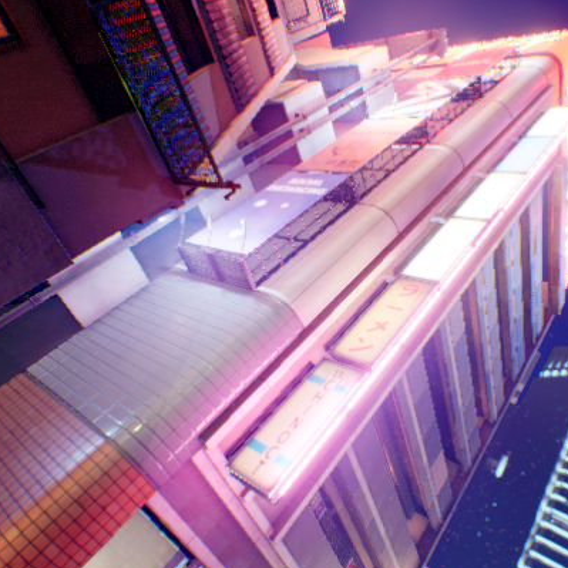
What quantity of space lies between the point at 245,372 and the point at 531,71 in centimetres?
1937

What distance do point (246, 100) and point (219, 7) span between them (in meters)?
1.88

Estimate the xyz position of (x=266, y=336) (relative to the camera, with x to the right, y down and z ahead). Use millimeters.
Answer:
(-329, 1202, 10493)

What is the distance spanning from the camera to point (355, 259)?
39.9 feet

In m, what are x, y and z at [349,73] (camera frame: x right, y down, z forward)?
(2.91, -9.06, 19.56)

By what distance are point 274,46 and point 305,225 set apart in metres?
5.41

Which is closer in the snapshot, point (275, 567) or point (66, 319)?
point (275, 567)

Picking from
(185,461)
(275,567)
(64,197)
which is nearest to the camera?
(64,197)

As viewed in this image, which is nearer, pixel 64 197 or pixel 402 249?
pixel 64 197

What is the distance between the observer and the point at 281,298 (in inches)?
435

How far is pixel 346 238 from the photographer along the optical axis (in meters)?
12.4

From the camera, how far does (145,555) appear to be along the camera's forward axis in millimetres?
18467

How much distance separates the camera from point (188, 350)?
1038 cm

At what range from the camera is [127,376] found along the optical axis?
10.4m

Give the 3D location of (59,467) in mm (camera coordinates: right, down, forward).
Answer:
(-3936, 3290, 8753)

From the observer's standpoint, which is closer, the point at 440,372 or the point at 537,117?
the point at 440,372

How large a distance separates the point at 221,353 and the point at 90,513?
11.8 ft

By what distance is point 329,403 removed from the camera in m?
9.99

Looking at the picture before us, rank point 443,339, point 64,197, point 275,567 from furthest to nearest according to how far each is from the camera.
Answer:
point 443,339
point 275,567
point 64,197

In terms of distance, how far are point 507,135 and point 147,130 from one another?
1519 centimetres

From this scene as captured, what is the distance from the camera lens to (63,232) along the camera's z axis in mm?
6392

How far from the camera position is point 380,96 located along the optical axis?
19.5m

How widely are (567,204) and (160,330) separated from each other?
996 inches
